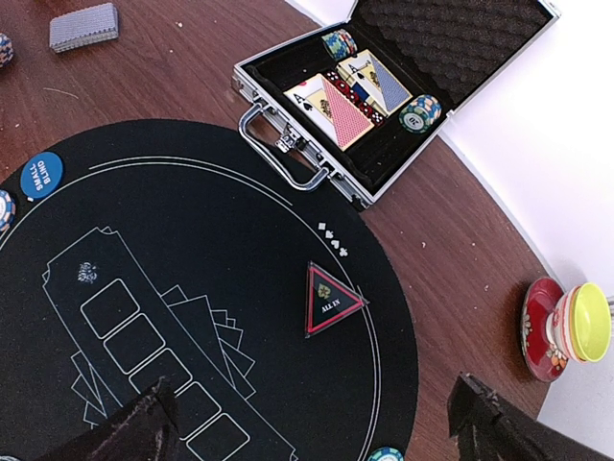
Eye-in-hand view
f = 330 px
In gripper coordinates, the offset from the fingertips to the silver case near (327, 168) is 13 millimetres right, 15 millimetres up and 246 millimetres forward.
